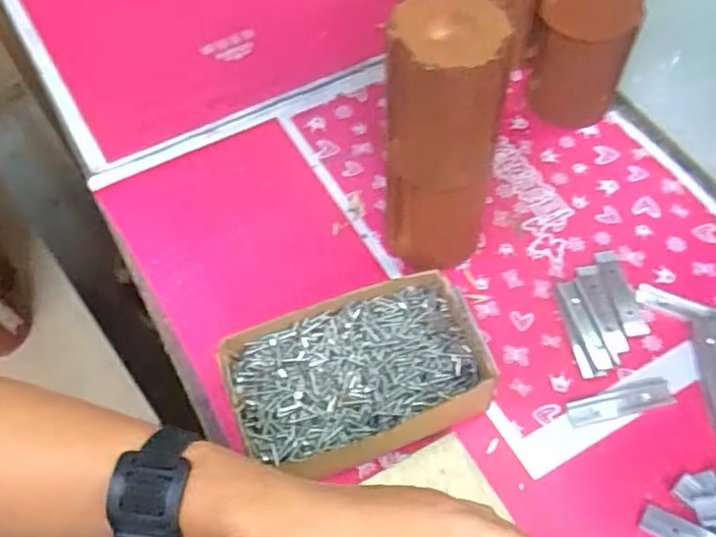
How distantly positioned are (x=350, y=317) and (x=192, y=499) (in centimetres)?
19.4

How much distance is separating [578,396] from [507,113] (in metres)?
0.291

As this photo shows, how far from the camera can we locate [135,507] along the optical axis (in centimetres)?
31.0

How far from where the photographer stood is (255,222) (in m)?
0.574

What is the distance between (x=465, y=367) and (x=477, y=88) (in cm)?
18.4

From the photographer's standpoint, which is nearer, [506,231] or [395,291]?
[395,291]

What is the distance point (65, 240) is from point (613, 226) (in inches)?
44.84

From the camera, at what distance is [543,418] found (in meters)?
0.468

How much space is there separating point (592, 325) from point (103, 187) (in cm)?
42.6

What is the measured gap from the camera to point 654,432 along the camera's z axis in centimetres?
45.3

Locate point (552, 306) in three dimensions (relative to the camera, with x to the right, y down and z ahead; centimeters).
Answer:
(15.3, 3.0, 51.6)

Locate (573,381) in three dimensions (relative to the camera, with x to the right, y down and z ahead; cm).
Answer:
(16.0, 8.4, 48.1)

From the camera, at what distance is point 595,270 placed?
52.9 cm

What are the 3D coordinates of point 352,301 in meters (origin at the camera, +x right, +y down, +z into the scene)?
(-0.004, 0.024, 0.475)

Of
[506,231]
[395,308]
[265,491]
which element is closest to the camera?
[265,491]

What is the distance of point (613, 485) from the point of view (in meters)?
0.437

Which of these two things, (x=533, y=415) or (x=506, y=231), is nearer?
(x=533, y=415)

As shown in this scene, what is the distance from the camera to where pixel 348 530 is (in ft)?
1.000

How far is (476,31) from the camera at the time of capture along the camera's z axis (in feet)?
1.334

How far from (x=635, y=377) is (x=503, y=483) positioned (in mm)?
130

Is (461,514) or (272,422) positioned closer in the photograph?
(461,514)

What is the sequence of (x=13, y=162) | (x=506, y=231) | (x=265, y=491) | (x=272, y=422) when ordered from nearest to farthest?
(x=265, y=491) < (x=272, y=422) < (x=506, y=231) < (x=13, y=162)

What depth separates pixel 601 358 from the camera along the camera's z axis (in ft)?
1.595
